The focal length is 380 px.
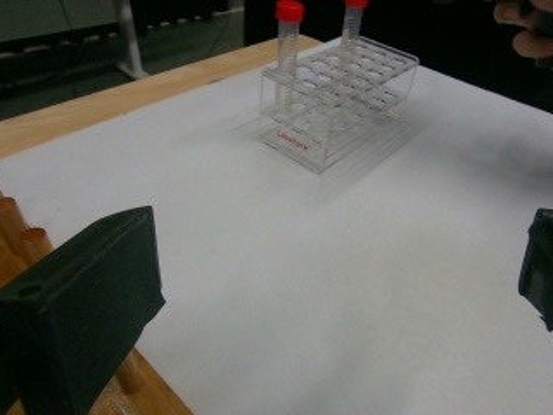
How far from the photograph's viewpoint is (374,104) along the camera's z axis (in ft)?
1.39

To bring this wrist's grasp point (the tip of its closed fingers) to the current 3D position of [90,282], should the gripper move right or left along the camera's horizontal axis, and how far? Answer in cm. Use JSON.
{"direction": "left", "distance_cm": 5.0}

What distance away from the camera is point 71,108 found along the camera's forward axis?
0.44 meters

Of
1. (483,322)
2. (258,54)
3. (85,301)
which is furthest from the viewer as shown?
(258,54)

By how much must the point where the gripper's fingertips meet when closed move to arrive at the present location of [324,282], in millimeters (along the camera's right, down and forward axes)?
(15, 44, 145)

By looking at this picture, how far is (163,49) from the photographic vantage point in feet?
6.78

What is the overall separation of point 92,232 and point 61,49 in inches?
89.76

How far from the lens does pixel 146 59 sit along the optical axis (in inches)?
76.94

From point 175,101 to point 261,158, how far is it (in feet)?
0.46

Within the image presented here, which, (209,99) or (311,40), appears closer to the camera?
(209,99)

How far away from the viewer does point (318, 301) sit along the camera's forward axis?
24.7 centimetres

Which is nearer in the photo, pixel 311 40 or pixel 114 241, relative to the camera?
pixel 114 241

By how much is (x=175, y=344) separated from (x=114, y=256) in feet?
0.54

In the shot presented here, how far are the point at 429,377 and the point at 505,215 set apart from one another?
0.18m

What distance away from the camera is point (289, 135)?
1.162 ft

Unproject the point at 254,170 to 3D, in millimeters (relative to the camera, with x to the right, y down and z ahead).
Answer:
(-19, -34, 345)

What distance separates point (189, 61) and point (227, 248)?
1.92 metres

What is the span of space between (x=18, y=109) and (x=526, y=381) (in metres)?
1.81

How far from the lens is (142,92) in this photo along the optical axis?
1.570 feet

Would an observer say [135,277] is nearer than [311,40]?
Yes

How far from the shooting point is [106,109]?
1.454ft

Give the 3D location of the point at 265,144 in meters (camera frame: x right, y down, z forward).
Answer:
(-0.010, -0.063, 0.377)

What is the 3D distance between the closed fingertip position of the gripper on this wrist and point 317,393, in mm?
130

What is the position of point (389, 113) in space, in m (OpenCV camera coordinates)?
(0.136, -0.112, 0.439)

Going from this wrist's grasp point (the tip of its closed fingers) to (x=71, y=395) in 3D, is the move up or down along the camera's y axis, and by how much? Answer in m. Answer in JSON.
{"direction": "down", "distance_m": 0.023}

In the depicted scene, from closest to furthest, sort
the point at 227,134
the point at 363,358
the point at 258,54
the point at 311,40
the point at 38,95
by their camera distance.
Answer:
the point at 363,358
the point at 227,134
the point at 258,54
the point at 311,40
the point at 38,95

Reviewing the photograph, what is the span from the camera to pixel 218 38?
2.23 m
